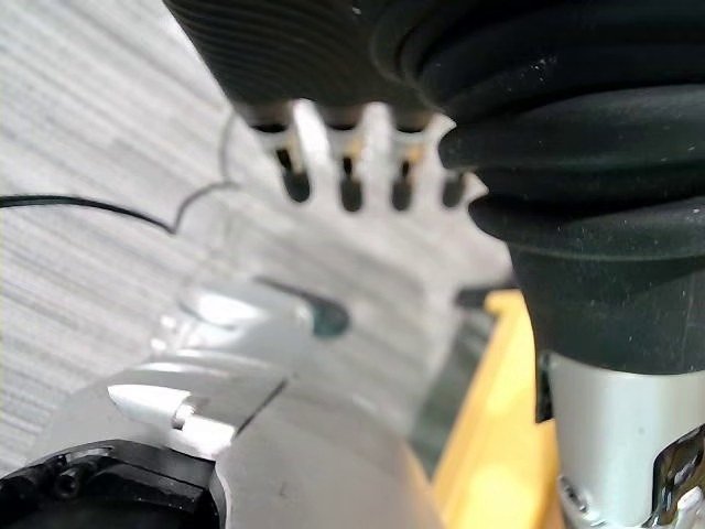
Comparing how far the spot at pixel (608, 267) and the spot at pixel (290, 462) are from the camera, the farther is the spot at pixel (290, 462).
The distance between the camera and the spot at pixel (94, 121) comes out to 47.4 centimetres.
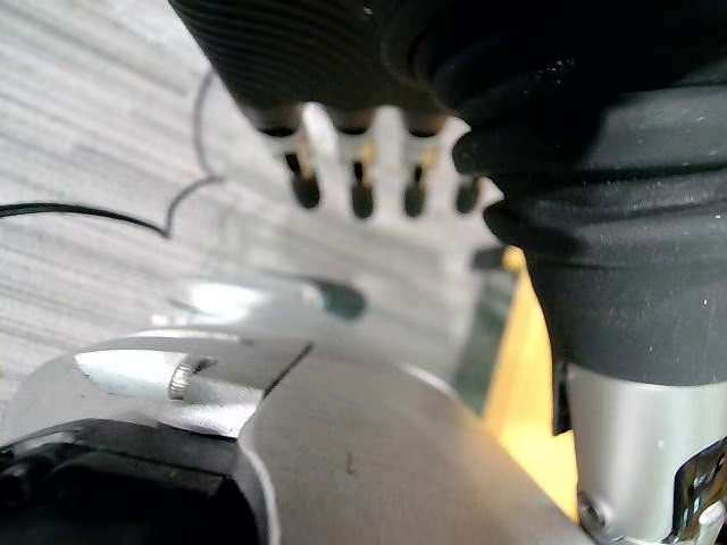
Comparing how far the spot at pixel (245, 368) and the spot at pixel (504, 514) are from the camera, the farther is the spot at pixel (245, 368).
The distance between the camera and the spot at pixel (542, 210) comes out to 6.3 centimetres.
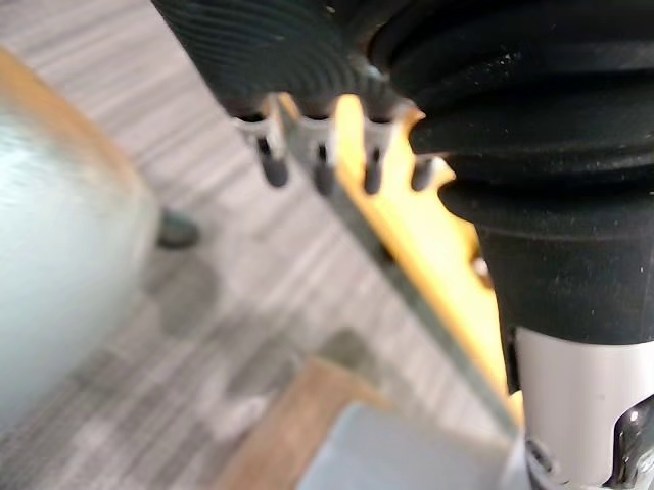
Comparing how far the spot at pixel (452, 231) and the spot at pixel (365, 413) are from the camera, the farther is the spot at pixel (452, 231).
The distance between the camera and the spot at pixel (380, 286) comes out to 77.8 centimetres.
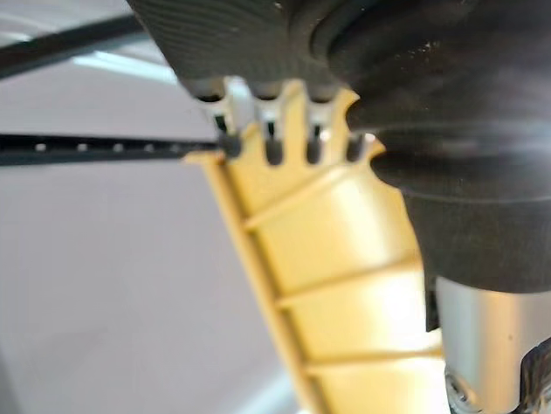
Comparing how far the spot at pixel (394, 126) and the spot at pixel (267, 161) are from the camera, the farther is the spot at pixel (267, 161).
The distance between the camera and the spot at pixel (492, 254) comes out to 5.6 centimetres.
